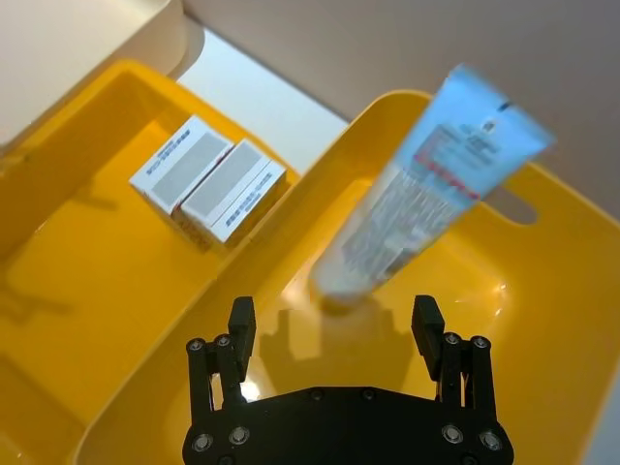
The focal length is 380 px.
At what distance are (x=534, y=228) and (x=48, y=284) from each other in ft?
1.243

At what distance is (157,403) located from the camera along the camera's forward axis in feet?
0.782

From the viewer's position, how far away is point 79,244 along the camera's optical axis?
31.6 cm

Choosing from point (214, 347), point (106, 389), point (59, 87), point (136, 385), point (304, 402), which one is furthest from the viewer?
point (59, 87)

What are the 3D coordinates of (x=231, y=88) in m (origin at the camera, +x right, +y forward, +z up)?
(-0.081, 0.381, 0.145)

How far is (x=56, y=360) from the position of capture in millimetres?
290

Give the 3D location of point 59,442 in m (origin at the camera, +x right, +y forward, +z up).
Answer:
(-0.161, 0.241, -0.134)

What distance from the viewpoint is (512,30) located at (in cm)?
21.6

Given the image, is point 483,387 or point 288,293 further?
point 288,293

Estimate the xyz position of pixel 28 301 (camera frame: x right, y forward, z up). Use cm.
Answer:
(-22.6, 30.1, -5.5)

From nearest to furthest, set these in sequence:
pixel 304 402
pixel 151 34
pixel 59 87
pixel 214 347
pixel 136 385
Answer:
pixel 304 402, pixel 214 347, pixel 136 385, pixel 151 34, pixel 59 87

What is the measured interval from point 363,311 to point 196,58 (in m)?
0.301

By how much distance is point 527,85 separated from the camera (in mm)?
236

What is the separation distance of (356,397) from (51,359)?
0.916 feet

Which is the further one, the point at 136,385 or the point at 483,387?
the point at 136,385

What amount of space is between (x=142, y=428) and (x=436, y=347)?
0.189m

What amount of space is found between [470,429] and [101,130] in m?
0.326

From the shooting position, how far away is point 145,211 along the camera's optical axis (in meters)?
0.329

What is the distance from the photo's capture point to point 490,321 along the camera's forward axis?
1.069 ft

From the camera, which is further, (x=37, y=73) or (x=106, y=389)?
(x=37, y=73)

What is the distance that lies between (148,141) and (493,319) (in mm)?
344

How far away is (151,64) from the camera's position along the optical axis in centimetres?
33.4

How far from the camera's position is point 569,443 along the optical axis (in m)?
0.200
